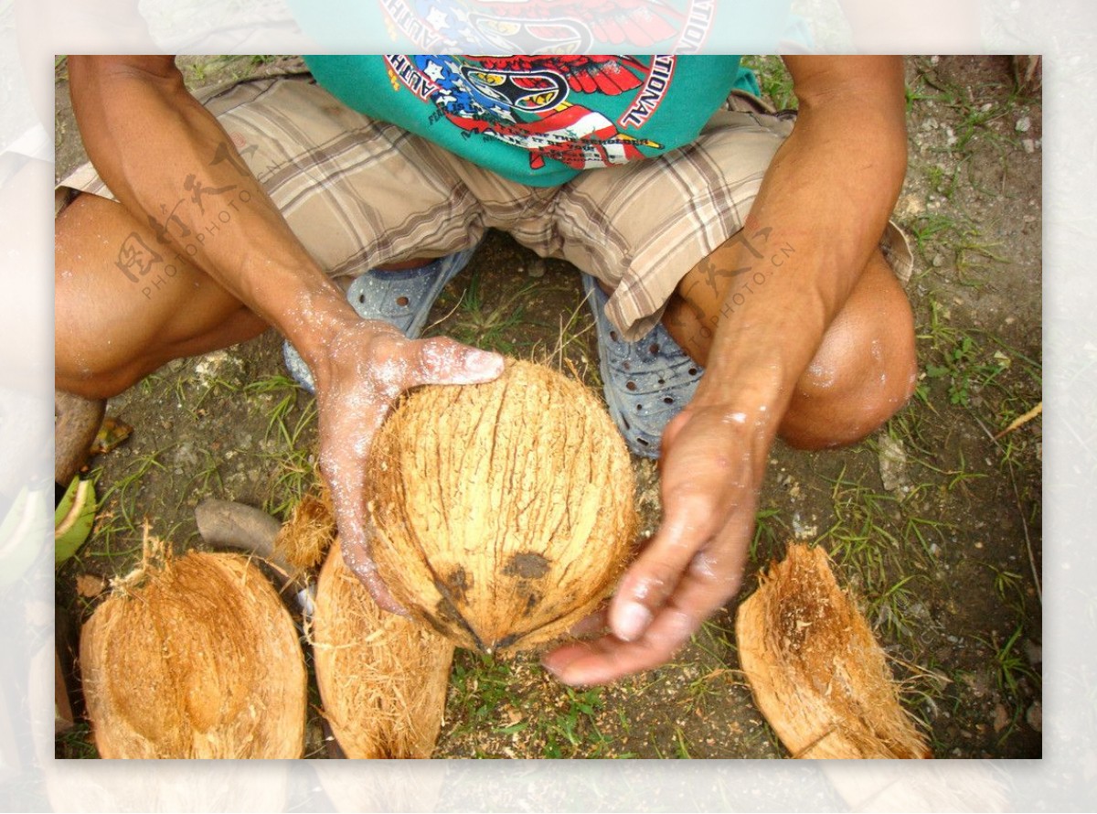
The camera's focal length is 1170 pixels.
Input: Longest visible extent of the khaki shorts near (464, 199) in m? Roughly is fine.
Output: 0.58
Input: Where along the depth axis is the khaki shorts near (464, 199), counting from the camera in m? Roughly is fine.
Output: 0.86
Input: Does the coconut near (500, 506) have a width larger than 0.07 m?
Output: yep
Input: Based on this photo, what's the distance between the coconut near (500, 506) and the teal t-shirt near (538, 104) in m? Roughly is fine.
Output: 0.26
